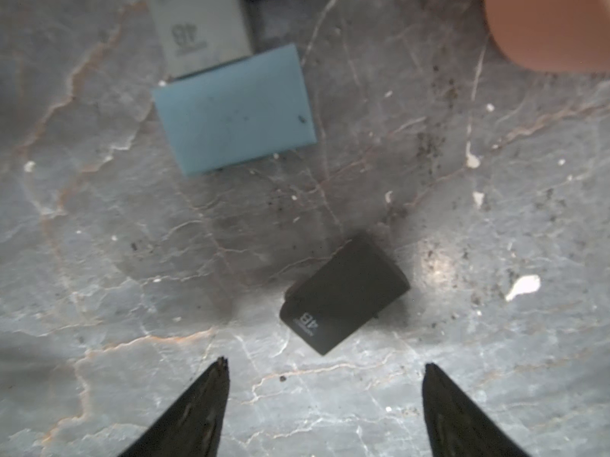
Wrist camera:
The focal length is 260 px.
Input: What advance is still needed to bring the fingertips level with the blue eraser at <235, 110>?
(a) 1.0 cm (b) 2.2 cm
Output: b
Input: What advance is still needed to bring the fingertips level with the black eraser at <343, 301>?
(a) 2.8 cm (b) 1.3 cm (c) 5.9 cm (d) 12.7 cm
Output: b
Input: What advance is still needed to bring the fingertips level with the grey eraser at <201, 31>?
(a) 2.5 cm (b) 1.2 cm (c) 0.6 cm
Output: a
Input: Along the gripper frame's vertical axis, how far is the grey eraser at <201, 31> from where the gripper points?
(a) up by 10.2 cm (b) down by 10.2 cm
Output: a
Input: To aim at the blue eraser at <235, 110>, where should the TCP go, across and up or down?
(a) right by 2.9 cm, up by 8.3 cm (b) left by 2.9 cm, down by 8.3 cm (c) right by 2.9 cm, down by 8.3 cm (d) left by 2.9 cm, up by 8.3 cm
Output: d
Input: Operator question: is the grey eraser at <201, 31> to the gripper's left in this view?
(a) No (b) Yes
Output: b
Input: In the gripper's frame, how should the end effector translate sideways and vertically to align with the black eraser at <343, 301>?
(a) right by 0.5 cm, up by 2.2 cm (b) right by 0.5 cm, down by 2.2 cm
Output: a
